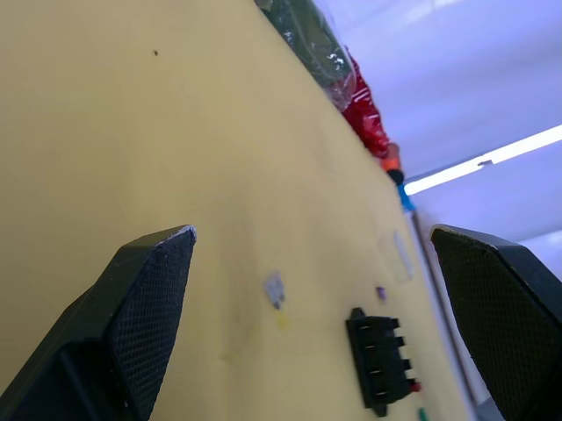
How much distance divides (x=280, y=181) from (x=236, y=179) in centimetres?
5.9

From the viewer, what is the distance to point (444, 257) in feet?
0.306

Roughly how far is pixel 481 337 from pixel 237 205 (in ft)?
0.497

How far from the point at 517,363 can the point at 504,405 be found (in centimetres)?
1.2

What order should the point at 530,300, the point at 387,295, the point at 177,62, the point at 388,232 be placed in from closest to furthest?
the point at 530,300
the point at 177,62
the point at 387,295
the point at 388,232

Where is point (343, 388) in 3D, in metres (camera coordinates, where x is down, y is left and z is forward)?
(0.127, -0.045, 0.231)

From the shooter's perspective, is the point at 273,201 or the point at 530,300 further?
the point at 273,201

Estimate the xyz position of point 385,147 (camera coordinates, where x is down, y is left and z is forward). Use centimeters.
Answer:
(-11.0, -21.4, 68.5)

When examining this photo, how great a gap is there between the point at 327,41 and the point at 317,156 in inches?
7.84

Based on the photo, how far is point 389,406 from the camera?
11.01 inches

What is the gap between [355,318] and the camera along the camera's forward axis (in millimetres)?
275

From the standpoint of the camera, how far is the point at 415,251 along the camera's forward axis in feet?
2.165

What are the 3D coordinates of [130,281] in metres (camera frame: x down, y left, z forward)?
(0.015, 0.028, 0.065)

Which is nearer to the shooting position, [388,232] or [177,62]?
[177,62]

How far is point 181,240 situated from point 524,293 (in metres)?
0.077

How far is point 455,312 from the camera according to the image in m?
0.086

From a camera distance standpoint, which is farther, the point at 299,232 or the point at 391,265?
the point at 391,265

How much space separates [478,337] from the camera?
0.075 meters

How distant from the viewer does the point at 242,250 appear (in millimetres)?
193

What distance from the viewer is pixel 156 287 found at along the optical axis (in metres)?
0.074

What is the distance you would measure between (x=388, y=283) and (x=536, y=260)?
0.353 metres

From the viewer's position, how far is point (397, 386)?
25.3cm

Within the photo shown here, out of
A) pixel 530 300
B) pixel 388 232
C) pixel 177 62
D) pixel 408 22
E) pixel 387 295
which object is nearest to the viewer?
pixel 530 300
